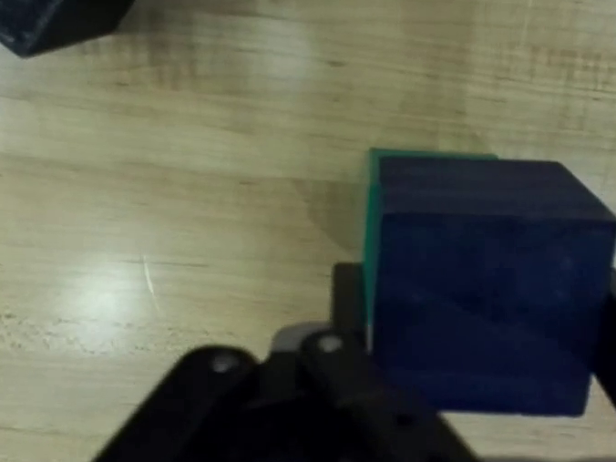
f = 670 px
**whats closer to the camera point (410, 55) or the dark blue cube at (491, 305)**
Going with the dark blue cube at (491, 305).

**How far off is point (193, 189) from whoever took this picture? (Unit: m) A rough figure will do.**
The camera is 0.24 metres from point (193, 189).

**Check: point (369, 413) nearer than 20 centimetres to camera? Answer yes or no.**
Yes.

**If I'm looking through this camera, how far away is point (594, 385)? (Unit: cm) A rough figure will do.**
Its depth is about 26 centimetres.

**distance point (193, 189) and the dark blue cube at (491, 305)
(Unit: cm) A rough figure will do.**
It's about 13 centimetres.

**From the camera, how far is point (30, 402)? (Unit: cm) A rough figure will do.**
Approximately 27 centimetres.

